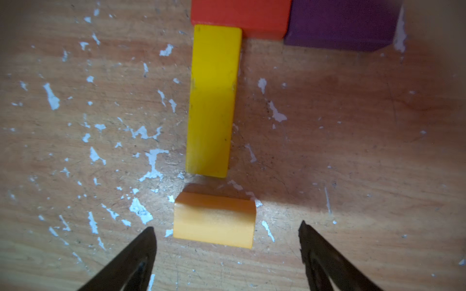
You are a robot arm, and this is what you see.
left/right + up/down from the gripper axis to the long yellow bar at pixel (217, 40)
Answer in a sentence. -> Translate 1 centimeter left and 10 centimeters up.
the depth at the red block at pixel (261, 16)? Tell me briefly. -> About 10 centimeters from the camera.
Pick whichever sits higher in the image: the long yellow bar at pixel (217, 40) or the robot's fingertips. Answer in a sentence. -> The long yellow bar at pixel (217, 40) is higher in the image.
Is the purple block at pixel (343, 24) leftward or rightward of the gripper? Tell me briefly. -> Right, judging by the image.
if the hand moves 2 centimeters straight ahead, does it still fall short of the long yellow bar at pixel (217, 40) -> Yes
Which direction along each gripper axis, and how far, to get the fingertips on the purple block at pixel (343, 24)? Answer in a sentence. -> You'd move 7 centimeters right, 10 centimeters up and 5 centimeters forward.
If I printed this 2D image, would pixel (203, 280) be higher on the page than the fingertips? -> No.
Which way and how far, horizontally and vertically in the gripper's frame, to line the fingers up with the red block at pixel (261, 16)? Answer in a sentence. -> The in-plane displacement from the gripper axis to the red block at pixel (261, 16) amounts to 2 centimeters right and 11 centimeters up.
